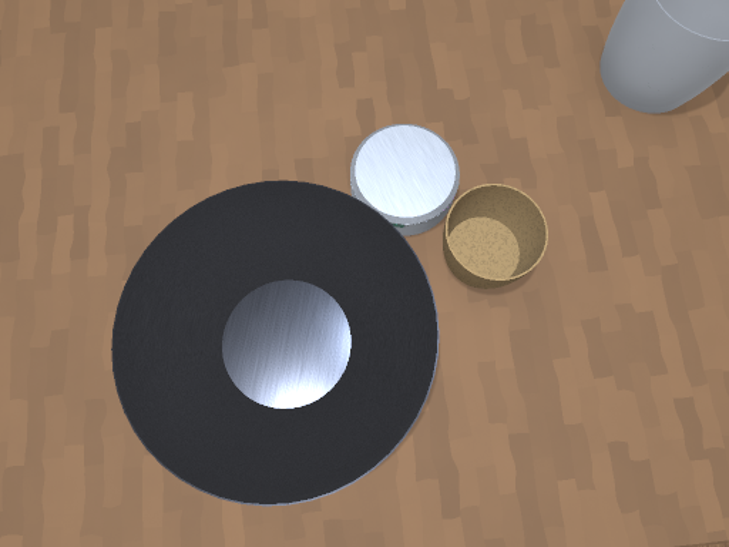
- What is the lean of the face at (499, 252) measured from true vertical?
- ~90 degrees
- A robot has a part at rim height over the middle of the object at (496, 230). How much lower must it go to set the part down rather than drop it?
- ~4.9 cm
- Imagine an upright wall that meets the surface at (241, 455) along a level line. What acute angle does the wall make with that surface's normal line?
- ~40 degrees
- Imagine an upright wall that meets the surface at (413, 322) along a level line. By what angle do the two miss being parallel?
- ~45 degrees
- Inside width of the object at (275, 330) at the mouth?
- ~21.6 cm
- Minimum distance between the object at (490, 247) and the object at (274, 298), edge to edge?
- ~2.5 cm
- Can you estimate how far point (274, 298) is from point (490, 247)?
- ~17.6 cm
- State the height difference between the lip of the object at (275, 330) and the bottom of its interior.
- ~5.4 cm
